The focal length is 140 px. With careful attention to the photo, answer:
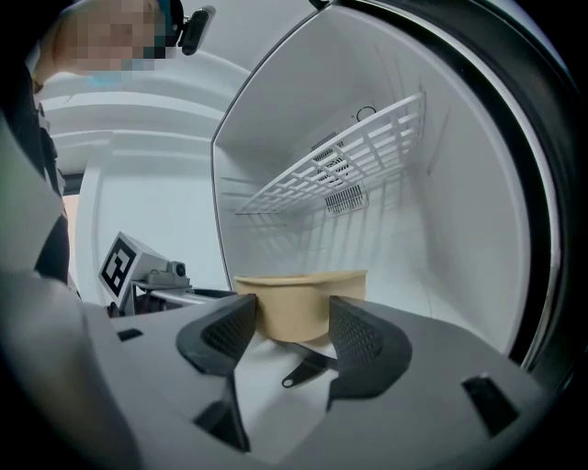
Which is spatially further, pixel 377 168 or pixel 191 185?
pixel 191 185

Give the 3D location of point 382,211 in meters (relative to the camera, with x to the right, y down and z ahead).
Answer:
(0.178, -0.041, 0.251)

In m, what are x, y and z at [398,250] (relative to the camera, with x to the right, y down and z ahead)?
(0.203, 0.036, 0.234)

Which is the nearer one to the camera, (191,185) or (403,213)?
(403,213)

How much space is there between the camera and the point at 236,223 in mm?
305

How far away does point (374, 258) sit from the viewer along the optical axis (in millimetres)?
268

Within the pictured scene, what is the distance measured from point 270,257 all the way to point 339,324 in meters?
0.285

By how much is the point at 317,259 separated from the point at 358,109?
0.390 m

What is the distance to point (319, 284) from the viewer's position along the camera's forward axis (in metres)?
0.094

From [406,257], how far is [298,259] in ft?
0.910

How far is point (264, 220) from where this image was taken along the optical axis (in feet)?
1.177

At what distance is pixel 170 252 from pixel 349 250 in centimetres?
77.2

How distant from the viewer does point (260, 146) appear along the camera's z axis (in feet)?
1.163

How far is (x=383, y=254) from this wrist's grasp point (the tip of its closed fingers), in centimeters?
24.1

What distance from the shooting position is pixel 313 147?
34.2 centimetres

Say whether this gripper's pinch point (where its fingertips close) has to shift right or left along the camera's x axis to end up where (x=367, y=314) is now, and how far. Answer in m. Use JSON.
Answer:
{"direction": "right", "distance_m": 0.044}

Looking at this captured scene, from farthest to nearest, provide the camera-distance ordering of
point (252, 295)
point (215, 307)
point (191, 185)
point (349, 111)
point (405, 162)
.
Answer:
point (191, 185) > point (349, 111) > point (405, 162) > point (252, 295) > point (215, 307)

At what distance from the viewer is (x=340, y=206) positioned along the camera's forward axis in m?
0.316

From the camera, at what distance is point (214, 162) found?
29.6cm

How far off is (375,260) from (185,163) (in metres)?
1.041

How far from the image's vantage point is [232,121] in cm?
25.1

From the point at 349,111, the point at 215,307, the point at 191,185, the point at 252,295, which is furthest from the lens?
the point at 191,185

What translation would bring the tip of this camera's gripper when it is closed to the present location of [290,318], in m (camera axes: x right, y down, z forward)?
(0.004, 0.009, -0.016)

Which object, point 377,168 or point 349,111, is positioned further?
point 349,111

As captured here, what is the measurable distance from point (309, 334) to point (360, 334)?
0.048 meters

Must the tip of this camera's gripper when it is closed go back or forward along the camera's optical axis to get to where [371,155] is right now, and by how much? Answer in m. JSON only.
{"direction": "forward", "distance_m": 0.068}

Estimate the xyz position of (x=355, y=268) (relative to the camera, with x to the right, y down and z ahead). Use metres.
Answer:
(0.139, 0.084, 0.298)
